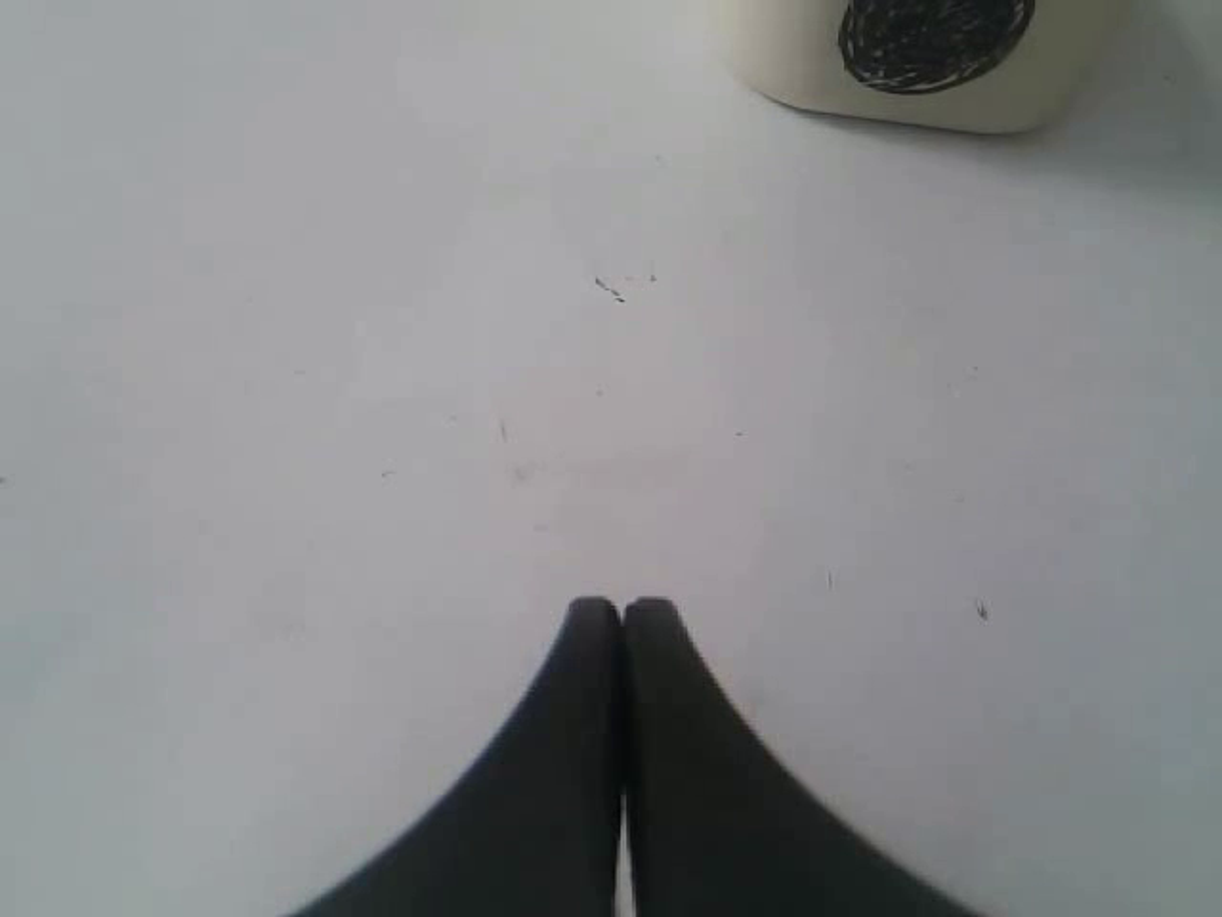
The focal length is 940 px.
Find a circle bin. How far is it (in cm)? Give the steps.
Location: (919, 58)
Edge pixels: (732, 66), (1087, 66)
Size in the image = 1087 − 732 = 355 px
Real size ≈ 13.8 cm
Depth = focal length × real size / size in the image = 940 × 13.8 / 355 = 36.5 cm
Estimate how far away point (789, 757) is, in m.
0.225
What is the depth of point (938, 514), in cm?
27.7
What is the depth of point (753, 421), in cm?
29.0
